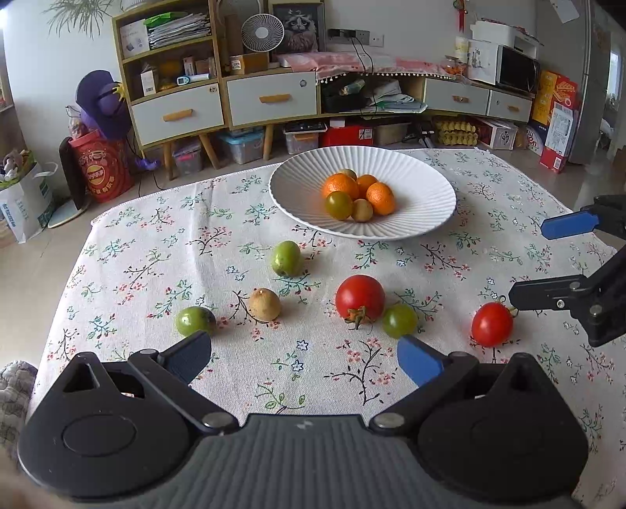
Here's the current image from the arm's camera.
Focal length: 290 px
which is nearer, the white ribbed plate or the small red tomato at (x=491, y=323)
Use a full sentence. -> Of the white ribbed plate and the small red tomato at (x=491, y=323), the lower depth value goes to the small red tomato.
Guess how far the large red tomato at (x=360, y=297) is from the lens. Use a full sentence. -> The distance from the camera to the large red tomato at (x=360, y=297) comes out to 0.211 metres.
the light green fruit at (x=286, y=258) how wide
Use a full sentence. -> The physical width of the light green fruit at (x=286, y=258) comes out to 0.030 metres.
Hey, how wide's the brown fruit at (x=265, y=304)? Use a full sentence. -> The estimated width of the brown fruit at (x=265, y=304) is 0.028 metres.
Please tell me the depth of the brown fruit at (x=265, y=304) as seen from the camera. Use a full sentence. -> Looking through the camera, the brown fruit at (x=265, y=304) is about 0.223 metres away.
